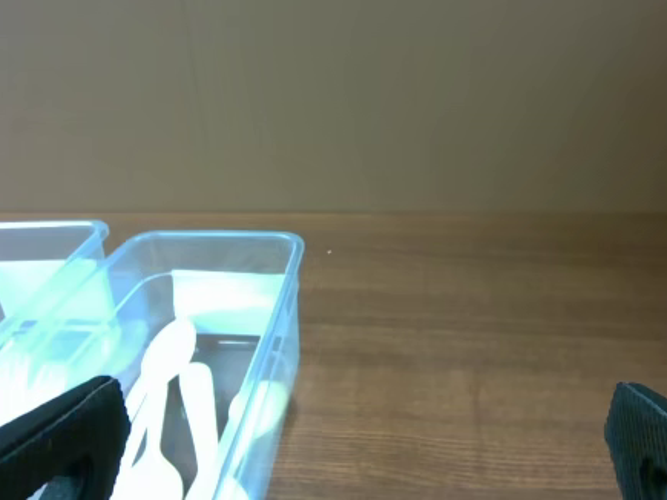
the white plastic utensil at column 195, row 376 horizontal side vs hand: left
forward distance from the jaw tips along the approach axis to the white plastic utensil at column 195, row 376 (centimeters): 20
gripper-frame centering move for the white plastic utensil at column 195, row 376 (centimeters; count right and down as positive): [-12, 17]
